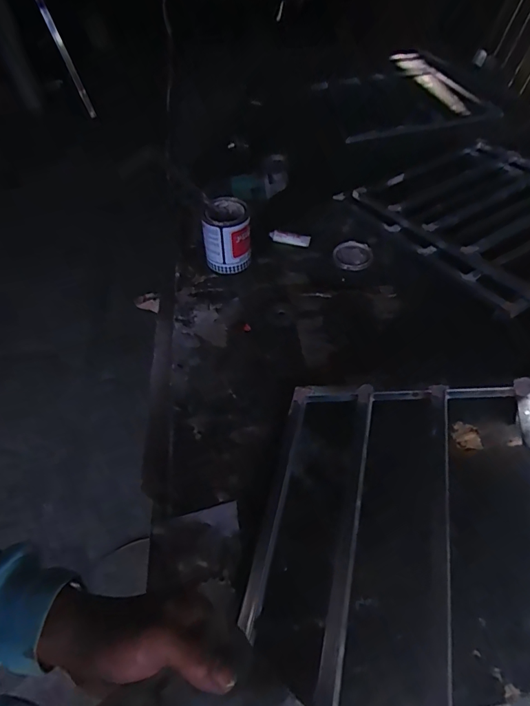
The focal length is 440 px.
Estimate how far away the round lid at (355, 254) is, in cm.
103.0
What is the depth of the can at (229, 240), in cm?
99.1
